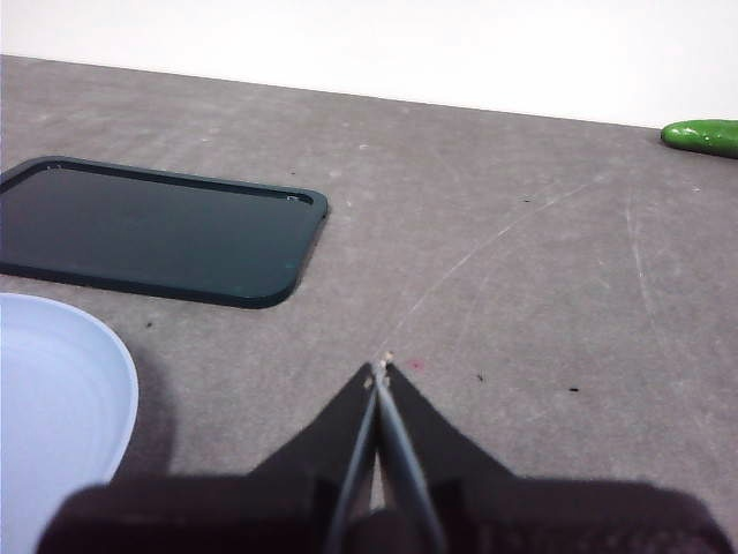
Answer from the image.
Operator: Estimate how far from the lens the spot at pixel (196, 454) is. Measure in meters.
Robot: Approx. 0.239 m.
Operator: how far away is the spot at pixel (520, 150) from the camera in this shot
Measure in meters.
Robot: Approx. 0.595 m.
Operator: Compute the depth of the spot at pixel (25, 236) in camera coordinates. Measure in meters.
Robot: Approx. 0.361 m.
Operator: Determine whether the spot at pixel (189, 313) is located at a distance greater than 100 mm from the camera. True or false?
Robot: True.
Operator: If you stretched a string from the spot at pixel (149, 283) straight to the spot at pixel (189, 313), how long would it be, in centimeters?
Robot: Approx. 3.5 cm.
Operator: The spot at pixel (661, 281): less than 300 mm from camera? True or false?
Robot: False.
